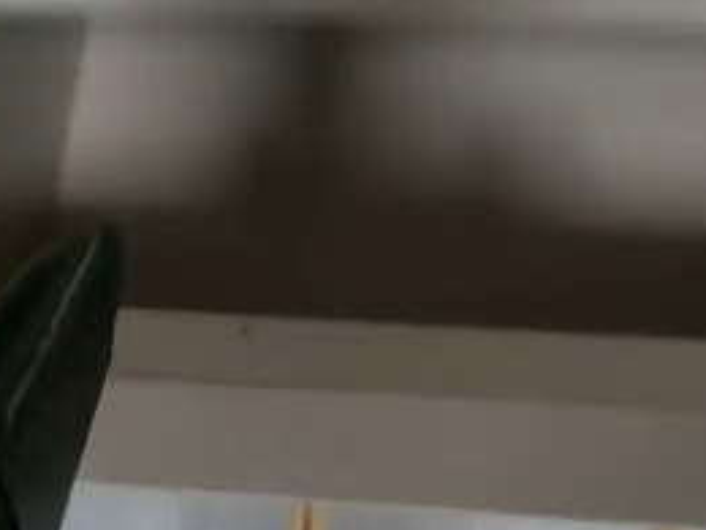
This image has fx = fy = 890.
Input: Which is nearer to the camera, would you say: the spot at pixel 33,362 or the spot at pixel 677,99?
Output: spot at pixel 33,362
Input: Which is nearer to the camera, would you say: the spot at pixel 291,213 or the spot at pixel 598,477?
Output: spot at pixel 598,477
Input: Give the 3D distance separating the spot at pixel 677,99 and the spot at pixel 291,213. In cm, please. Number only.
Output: 15.2
